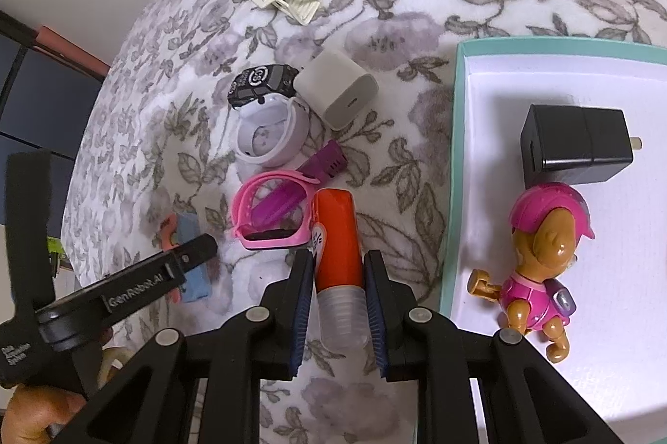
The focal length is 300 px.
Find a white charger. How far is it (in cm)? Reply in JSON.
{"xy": [337, 90], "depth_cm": 18.0}
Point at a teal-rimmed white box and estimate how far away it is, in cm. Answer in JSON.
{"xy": [454, 138], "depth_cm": 13.7}
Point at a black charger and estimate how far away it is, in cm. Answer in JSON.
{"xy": [575, 148], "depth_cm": 9.4}
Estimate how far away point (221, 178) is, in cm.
24.8
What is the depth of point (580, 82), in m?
0.13
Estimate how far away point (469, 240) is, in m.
0.14
